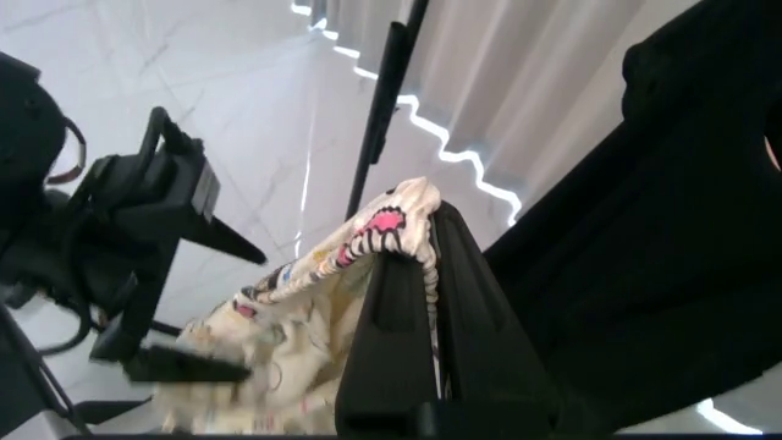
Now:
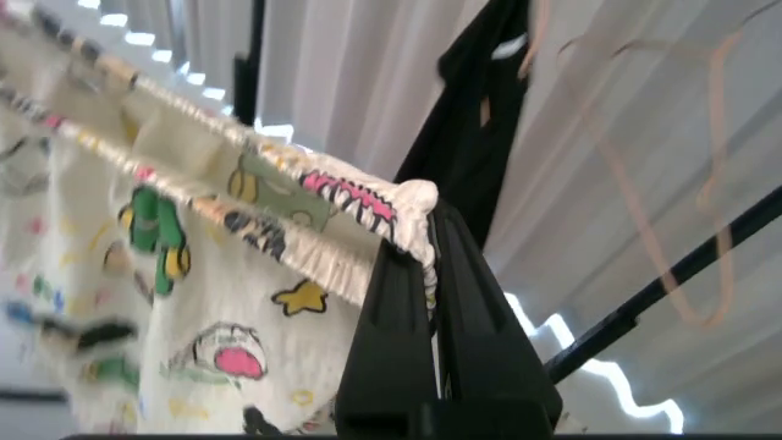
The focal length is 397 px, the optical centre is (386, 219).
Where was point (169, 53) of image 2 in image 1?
[309, 9]
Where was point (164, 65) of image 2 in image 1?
[303, 18]
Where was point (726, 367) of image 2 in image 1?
out of view
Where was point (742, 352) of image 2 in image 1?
out of view
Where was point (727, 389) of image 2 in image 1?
out of view
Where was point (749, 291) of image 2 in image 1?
out of view
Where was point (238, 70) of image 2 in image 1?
[394, 38]
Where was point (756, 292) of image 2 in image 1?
out of view
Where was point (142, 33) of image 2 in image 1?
out of view
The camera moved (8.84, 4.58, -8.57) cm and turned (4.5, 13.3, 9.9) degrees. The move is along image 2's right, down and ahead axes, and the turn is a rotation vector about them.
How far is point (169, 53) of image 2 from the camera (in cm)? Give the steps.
Match in image 1: (309, 9)
Lens distortion: small
Corrected for the turn = (309, 9) rotated by (-4.5, -13.3, -9.9) degrees = (177, 56)
Parallax in x = 177 - 169 = 8 px, too small to triangulate
Estimated depth: about 164.5 cm
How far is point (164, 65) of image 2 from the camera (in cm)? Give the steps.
Match in image 1: (303, 18)
Lens distortion: small
Corrected for the turn = (303, 18) rotated by (-4.5, -13.3, -9.9) degrees = (172, 66)
Parallax in x = 172 - 164 = 8 px, too small to triangulate
Estimated depth: about 170.3 cm
